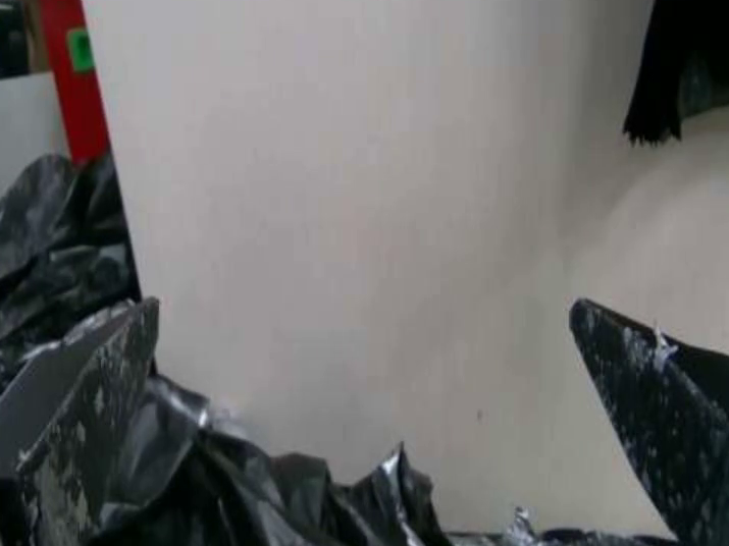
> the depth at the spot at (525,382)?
Approx. 51.8 centimeters.
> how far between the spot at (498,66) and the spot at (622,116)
Approx. 10.7 centimeters.
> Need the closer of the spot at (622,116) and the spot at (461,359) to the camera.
The spot at (622,116).
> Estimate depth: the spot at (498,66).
Approx. 44.2 centimeters.
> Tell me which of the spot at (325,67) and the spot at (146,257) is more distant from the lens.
The spot at (146,257).
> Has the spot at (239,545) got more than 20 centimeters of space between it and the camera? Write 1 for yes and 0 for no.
1
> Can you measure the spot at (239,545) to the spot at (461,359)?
Approx. 27.1 centimeters.
